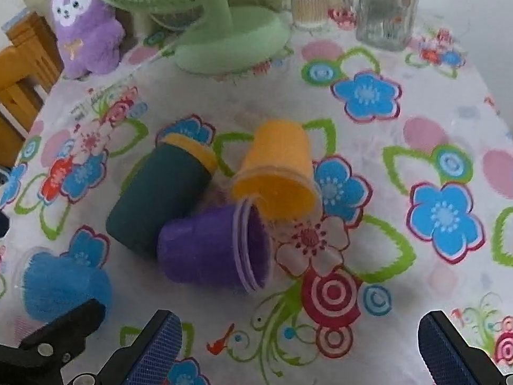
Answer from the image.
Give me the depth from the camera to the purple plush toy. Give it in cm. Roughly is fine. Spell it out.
thirty-six centimetres

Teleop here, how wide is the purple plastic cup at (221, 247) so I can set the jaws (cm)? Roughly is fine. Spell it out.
six centimetres

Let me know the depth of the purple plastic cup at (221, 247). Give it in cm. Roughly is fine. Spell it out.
twenty-one centimetres

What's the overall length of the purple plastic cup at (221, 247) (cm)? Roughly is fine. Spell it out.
nine centimetres

